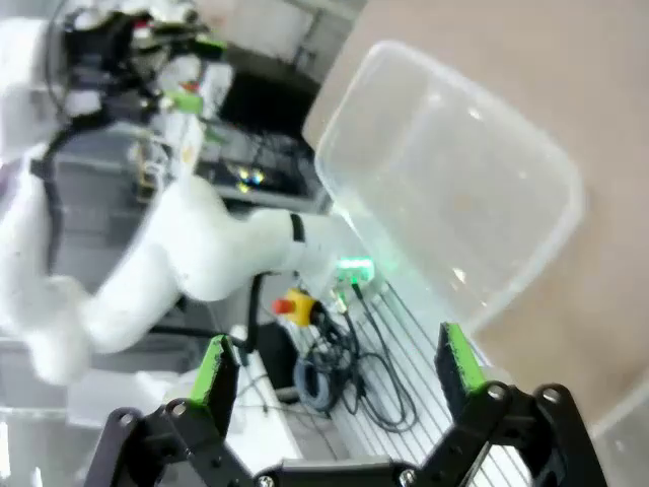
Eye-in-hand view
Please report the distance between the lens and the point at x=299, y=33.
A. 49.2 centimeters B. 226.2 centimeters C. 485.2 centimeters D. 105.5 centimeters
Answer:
B. 226.2 centimeters
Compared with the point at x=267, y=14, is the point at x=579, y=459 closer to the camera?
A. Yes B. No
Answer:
A. Yes
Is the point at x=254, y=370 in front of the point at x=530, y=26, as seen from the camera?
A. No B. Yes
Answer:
A. No
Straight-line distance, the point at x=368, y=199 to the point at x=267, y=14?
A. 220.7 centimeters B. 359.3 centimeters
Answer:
A. 220.7 centimeters
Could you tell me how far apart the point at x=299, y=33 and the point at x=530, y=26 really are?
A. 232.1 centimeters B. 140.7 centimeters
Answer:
A. 232.1 centimeters
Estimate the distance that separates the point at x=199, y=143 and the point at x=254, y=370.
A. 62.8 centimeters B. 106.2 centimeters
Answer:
B. 106.2 centimeters
